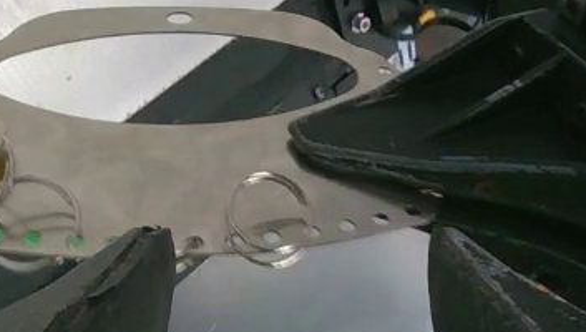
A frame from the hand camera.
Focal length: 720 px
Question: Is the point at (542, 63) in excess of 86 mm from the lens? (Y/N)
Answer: Y.

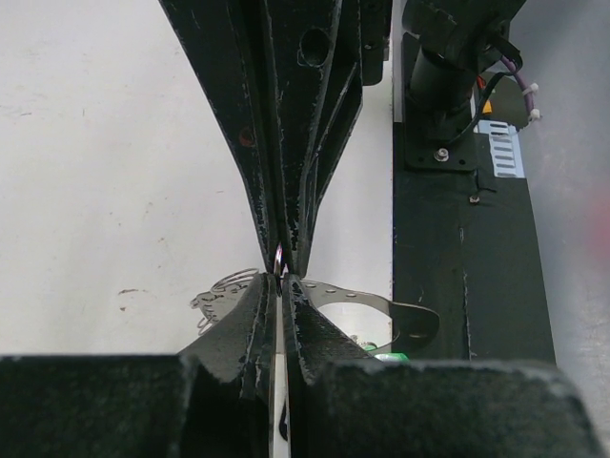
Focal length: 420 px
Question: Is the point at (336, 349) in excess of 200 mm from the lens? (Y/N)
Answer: N.

